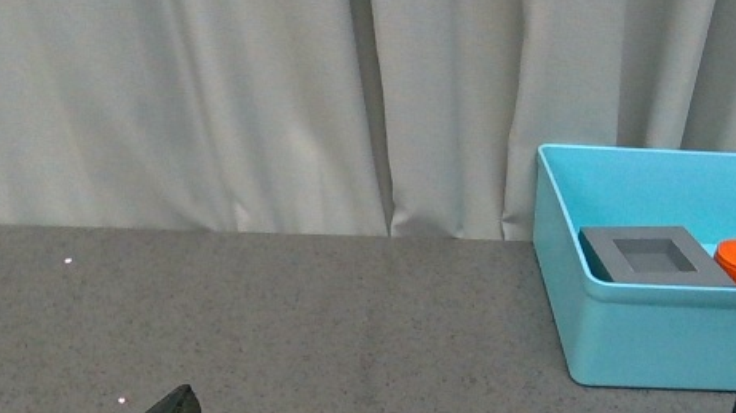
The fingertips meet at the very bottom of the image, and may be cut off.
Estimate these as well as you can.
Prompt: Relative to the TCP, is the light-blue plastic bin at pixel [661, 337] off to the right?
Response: Yes.

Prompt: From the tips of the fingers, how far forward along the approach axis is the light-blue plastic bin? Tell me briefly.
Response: About 0.293 metres.

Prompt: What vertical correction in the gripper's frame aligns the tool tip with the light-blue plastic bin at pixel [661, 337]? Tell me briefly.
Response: Shift 0.191 metres down.

